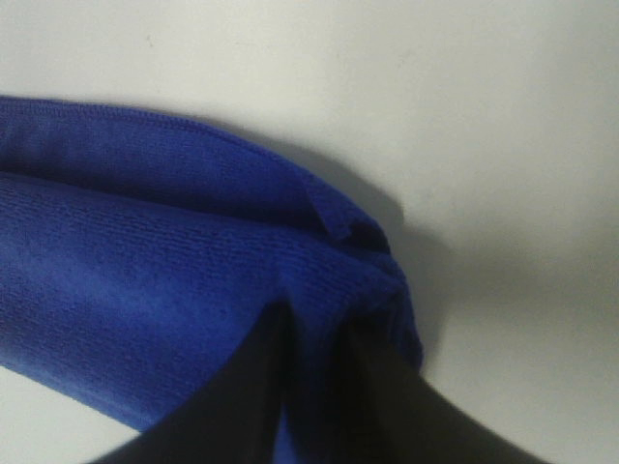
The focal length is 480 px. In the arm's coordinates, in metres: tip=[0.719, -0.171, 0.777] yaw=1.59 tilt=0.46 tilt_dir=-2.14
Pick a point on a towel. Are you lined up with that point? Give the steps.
Towel: pixel (145, 261)
Where the gripper would land: (310, 341)
Offset right in the picture ≈ -0.050 m
Offset up in the picture ≈ 0.016 m
Picture right, in the arm's axes = (cos(yaw), sin(yaw)) = (cos(1.59), sin(1.59)) = (-0.019, 1.000)
Picture up, in the arm's axes = (-sin(yaw), cos(yaw)) = (-1.000, -0.019)
Move = offset right * picture right + offset up * picture up = -0.050 * (-0.019, 1.000) + 0.016 * (-1.000, -0.019) = (-0.015, -0.050) m
Goal = tip + move = (0.719, -0.171) + (-0.015, -0.050) = (0.704, -0.221) m
Distance to move = sqrt((-0.015)^2 + (-0.050)^2) = 0.052 m
Lined up (within 0.02 m)? 0.052 >= 0.02, so no
